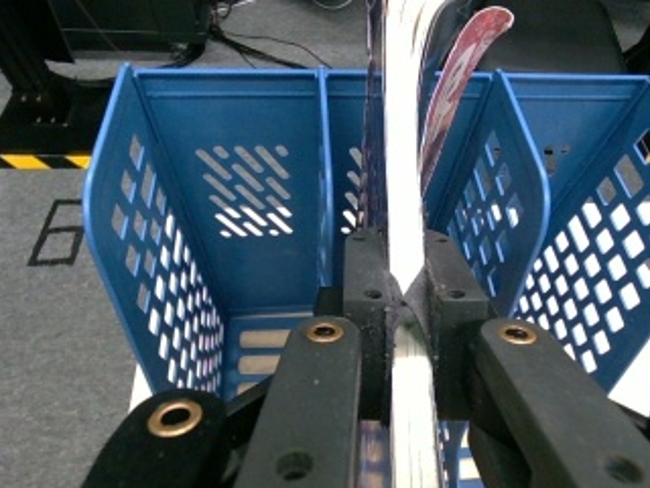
> Is the point at [299, 245] nearer the camera than the point at [57, 184], or is it the reverse? Tell me briefly.
I'd say the point at [299, 245].
> Report the depth value at the point at [287, 310]. A rough figure will do. Tell me briefly.
About 40 cm from the camera.
> depth of the point at [281, 265]
A rough figure will do. Tell me briefly.
34 cm.
> the depth at the point at [39, 149]? A rough figure will do. Tell me briefly.
I'd estimate 137 cm.
